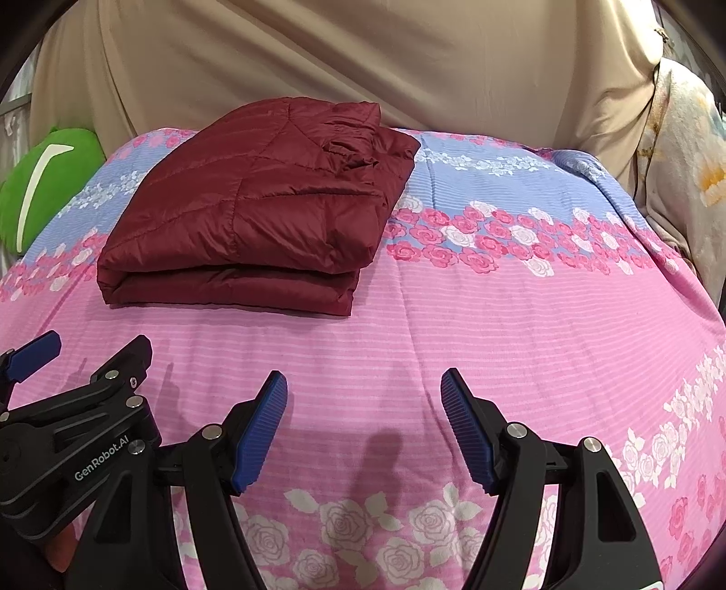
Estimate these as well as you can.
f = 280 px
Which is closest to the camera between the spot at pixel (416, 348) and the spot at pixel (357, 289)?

spot at pixel (416, 348)

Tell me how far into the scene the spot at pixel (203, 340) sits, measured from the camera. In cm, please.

15.6

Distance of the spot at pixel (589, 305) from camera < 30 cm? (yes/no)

yes

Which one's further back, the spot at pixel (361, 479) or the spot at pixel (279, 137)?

spot at pixel (279, 137)

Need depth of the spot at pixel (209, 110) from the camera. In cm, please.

39.0

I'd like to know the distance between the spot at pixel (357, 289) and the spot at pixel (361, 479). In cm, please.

12.1

